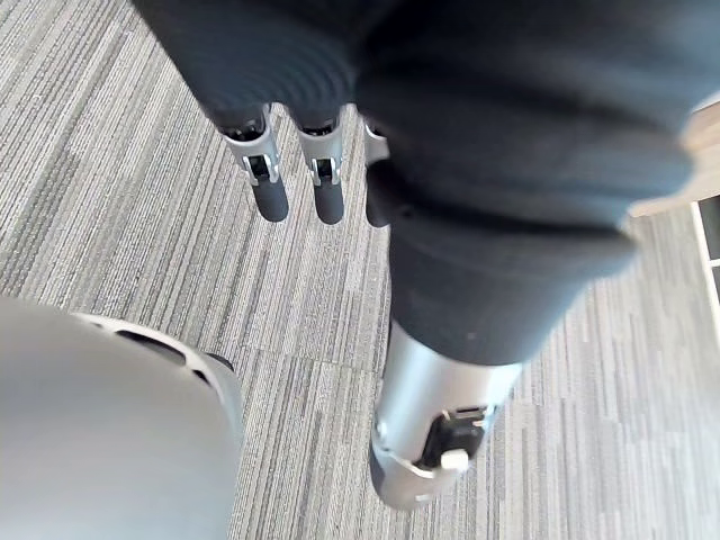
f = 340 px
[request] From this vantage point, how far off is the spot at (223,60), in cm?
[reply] 5.9 cm
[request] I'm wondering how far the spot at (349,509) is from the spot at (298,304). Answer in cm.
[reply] 38.1 cm
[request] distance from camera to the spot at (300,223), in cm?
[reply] 67.3 cm
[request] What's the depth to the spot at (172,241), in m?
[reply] 0.534 m
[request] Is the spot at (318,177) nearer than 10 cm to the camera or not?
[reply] no
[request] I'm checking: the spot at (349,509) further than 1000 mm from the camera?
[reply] no
